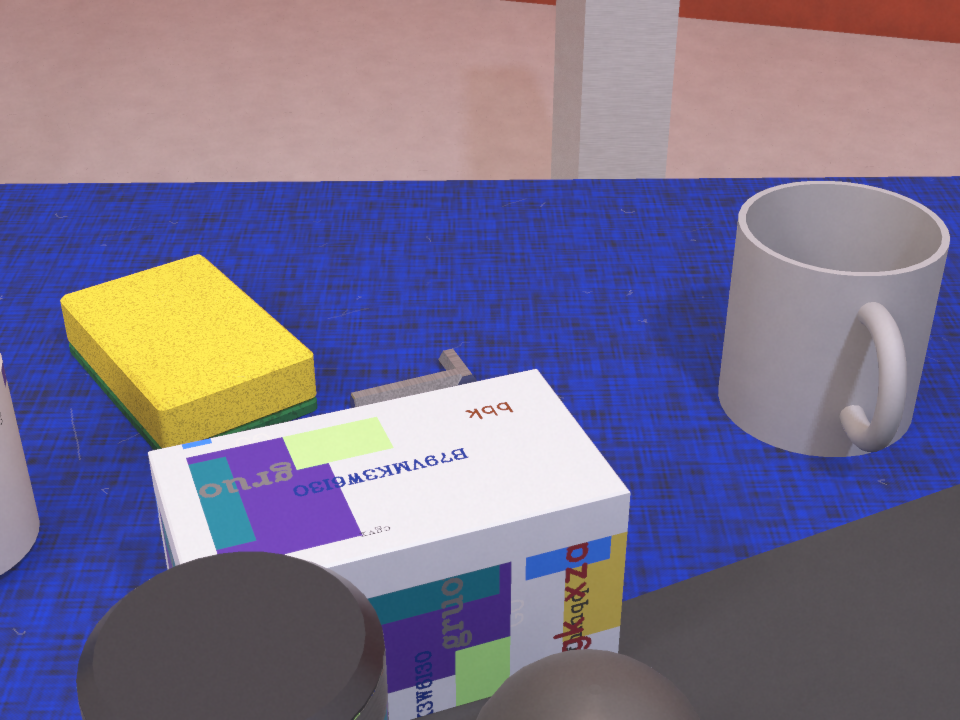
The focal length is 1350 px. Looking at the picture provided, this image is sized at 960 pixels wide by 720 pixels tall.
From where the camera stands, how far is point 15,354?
2.021 feet

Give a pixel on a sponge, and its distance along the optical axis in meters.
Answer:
(188, 354), 0.560 meters

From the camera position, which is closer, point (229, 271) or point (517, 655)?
point (517, 655)

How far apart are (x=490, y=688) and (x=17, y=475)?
0.18 metres

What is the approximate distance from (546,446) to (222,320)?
20.7 centimetres

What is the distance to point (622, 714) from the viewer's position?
34.3cm

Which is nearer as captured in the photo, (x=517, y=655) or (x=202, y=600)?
(x=202, y=600)

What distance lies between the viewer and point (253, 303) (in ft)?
1.95

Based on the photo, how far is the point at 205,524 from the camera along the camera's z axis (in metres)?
0.40

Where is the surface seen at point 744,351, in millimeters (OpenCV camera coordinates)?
(108, -3, 550)

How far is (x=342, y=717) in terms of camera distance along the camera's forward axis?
0.906ft

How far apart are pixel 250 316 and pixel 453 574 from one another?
0.725 ft

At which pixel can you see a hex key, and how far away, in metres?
(418, 384), 0.581 metres

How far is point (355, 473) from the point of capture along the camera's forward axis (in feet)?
1.38

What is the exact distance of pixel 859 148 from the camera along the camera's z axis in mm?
2622

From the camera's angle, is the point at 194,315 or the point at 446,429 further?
the point at 194,315

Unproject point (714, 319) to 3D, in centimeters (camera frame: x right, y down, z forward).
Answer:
(11.2, -1.9, 64.2)

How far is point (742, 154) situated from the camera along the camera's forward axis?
259.9 cm

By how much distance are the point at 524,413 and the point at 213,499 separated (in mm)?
106
